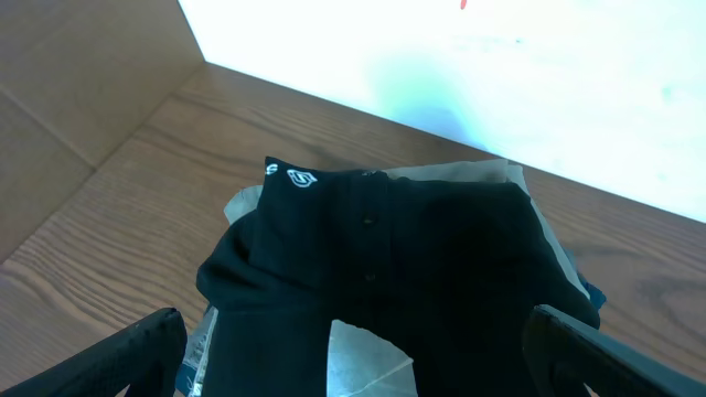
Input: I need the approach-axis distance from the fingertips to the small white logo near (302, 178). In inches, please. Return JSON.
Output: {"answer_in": 6.9}
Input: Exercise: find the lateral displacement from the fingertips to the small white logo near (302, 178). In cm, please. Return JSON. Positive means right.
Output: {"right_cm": -3.9}
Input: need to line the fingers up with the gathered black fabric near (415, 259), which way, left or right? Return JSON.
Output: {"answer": "right"}
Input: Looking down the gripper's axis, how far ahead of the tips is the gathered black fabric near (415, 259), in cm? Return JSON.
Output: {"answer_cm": 11.8}
